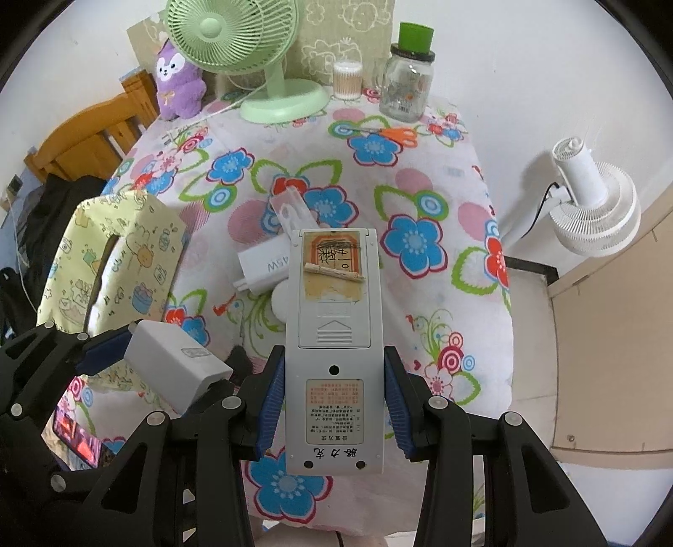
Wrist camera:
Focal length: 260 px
What distance is the spot at (393, 78) from the camera at? Tell me briefly.
Close to 310 mm.

What distance is the spot at (247, 138) from the camera at? Tell me briefly.
Close to 365 mm.

What distance is the spot at (391, 219) from the camera at? Tell me briefly.
Close to 299 mm.

What distance is the spot at (347, 261) from the camera at? Tell me briefly.
Close to 123 mm.

What distance is the spot at (466, 278) from the camera at? Tell me briefly.
Close to 271 mm.

What distance is the spot at (215, 196) from the camera at? Tell me briefly.
Close to 317 mm.

From the spot at (393, 78), how far is the spot at (247, 138)? Tell me briefly.
264 mm

How far is the spot at (525, 155) from me, looking through this camera? Answer in a sentence.
That's 495 mm.

